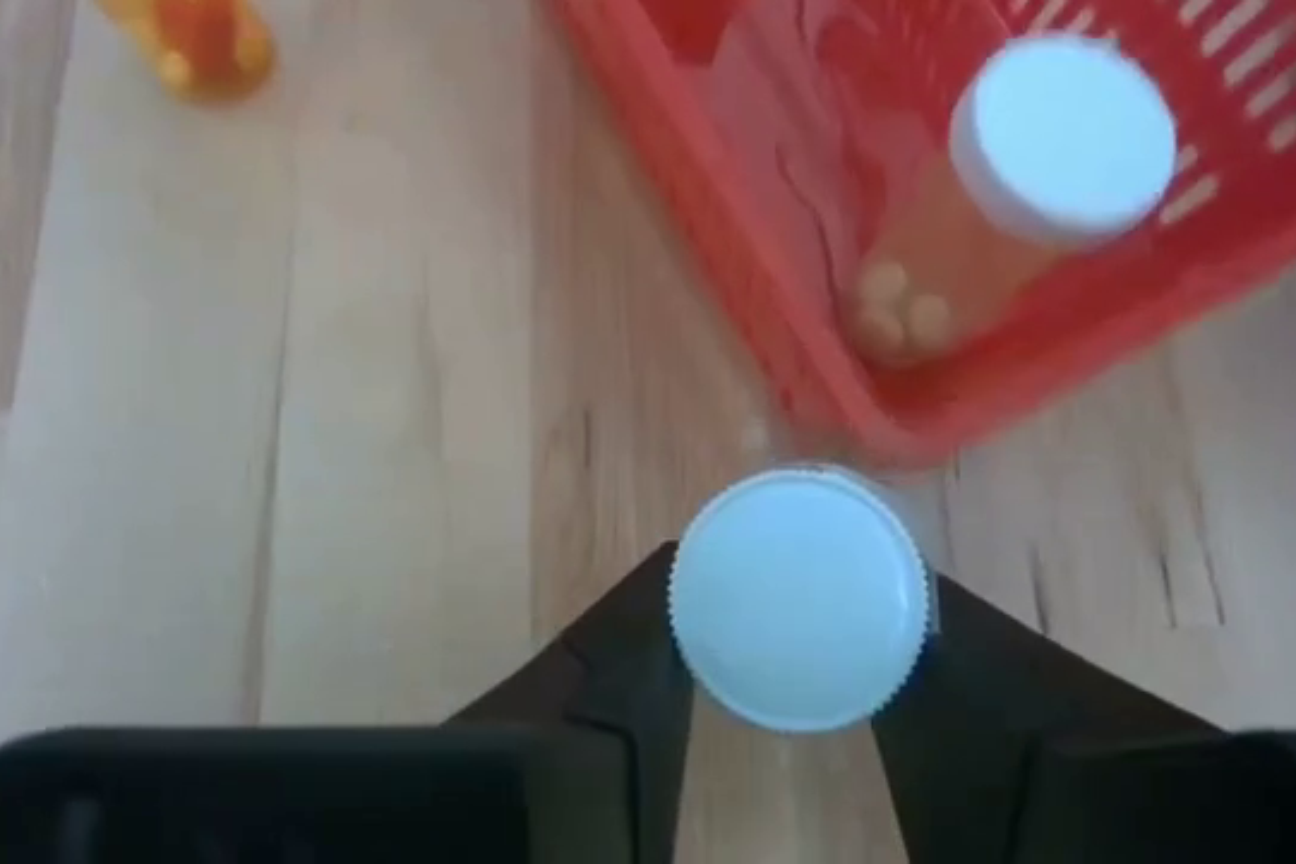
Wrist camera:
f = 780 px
Q1. Estimate the white cap at <798, 601>'s real width, not how big it looks in the image. [cm] Just the number.
A1. 2.7

Q2. Which of the red basket and the white cap at <798, 601> is at the front, depth-wise?
A2. white cap

